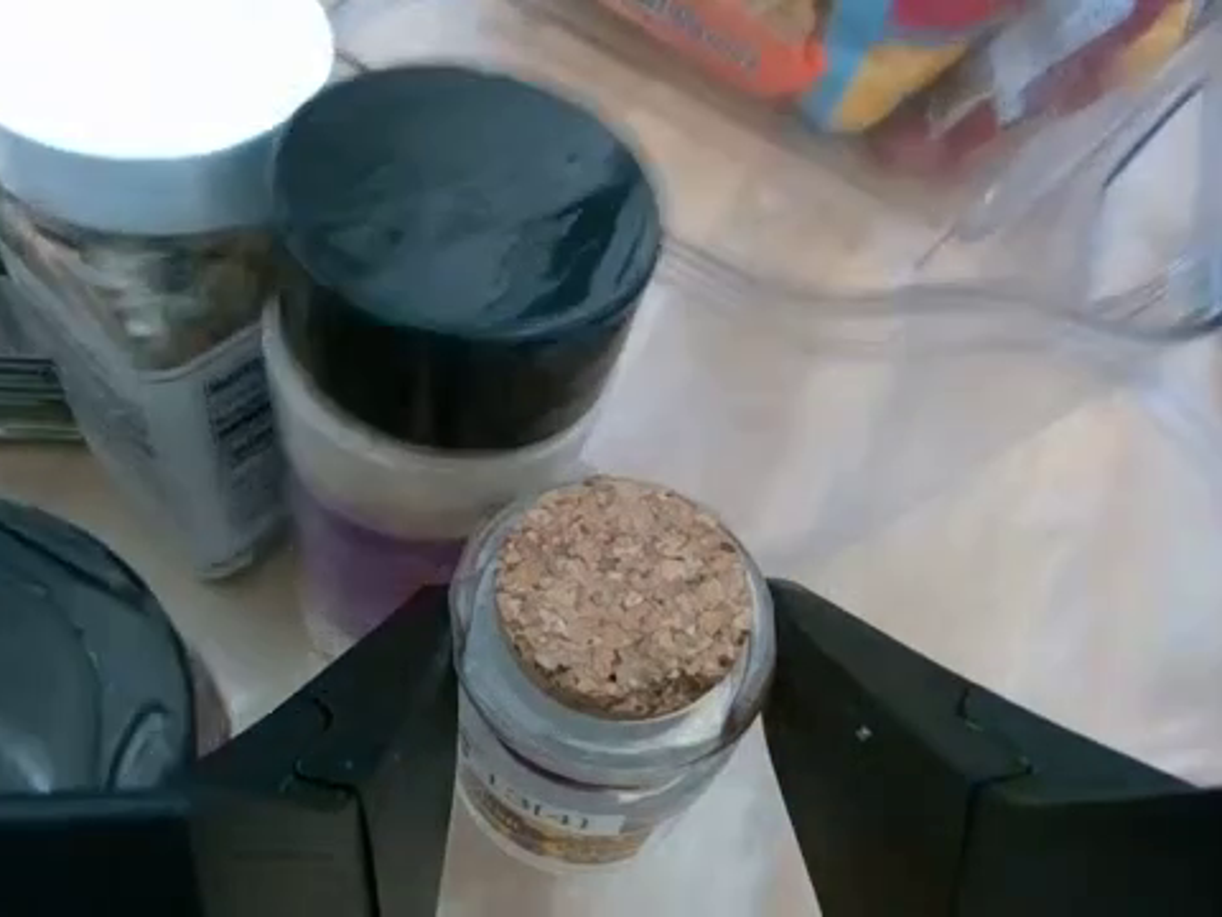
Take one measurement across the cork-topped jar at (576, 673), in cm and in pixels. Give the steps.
True size ≈ 3.3 cm
Edges: (461, 680), (773, 663)
Size in pixels = √((773 − 461)² + (680 − 663)²) = 312 px
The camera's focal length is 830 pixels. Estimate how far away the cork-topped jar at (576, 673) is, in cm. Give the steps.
Distance from the camera = focal length × true size ÷ size in pixels = 830 × 3.3 ÷ 312 = 8.8 cm
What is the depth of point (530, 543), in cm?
9.0
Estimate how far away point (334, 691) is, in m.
0.074
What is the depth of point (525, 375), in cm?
9.1
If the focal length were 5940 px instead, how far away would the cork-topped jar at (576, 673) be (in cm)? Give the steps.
Distance from the camera = focal length × true size ÷ size in pixels = 5940 × 3.3 ÷ 312 = 62.8 cm
